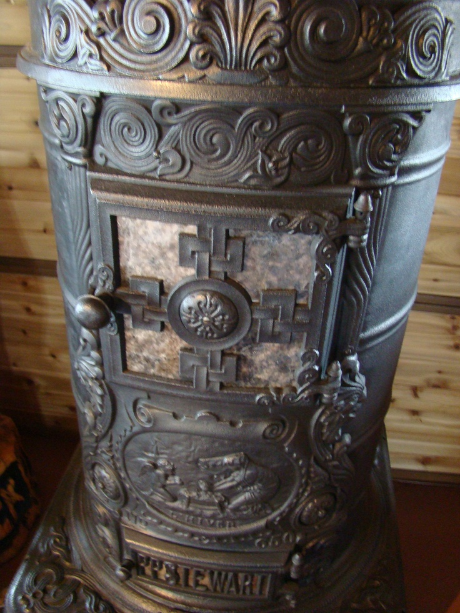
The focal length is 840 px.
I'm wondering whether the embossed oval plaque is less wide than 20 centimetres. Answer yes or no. Yes
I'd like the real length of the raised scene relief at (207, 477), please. About 19.3 centimetres
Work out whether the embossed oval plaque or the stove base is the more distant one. The stove base
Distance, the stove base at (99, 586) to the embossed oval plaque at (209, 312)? About 46.9 centimetres
